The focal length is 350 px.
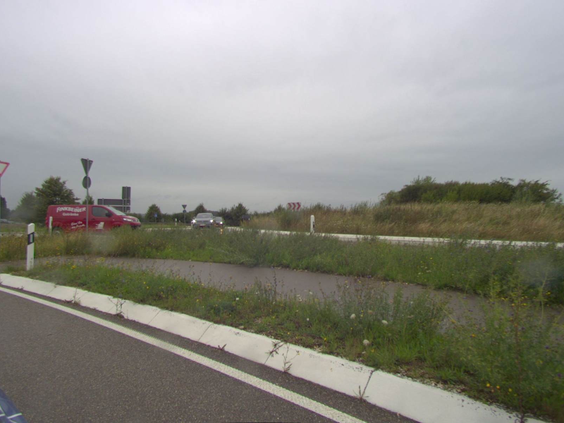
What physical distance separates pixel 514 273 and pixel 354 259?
281cm

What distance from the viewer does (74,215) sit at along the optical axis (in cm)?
1876

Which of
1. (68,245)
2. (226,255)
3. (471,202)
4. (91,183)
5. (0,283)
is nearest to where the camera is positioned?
(0,283)

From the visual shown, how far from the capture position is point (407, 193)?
118ft

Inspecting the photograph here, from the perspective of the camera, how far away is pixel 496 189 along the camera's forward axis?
33259mm

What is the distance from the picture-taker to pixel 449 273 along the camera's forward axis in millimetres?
6261

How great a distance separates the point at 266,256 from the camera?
900 cm

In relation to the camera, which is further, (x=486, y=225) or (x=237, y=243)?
(x=486, y=225)

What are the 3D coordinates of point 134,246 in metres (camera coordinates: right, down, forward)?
(-4.86, 1.13, 11.36)

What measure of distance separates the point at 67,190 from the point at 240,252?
35.6 m

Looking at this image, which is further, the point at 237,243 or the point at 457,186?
the point at 457,186

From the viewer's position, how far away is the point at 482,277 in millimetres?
5809

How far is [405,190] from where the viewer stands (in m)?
37.2

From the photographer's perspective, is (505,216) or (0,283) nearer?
(0,283)

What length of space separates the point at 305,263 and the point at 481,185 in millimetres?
31248

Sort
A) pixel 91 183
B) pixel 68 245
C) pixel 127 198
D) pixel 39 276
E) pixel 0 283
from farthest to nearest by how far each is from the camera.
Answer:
pixel 127 198 > pixel 91 183 > pixel 68 245 > pixel 39 276 > pixel 0 283

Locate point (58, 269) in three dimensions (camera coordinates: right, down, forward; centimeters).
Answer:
(-504, 126, 769)

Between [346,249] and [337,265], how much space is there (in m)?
1.05

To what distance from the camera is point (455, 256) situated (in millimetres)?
6943

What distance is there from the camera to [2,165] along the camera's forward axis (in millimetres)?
11233

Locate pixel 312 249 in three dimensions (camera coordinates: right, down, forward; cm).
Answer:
(73, 89, 865)

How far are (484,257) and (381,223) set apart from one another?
1517 cm

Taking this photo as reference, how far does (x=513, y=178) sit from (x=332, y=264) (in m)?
33.9
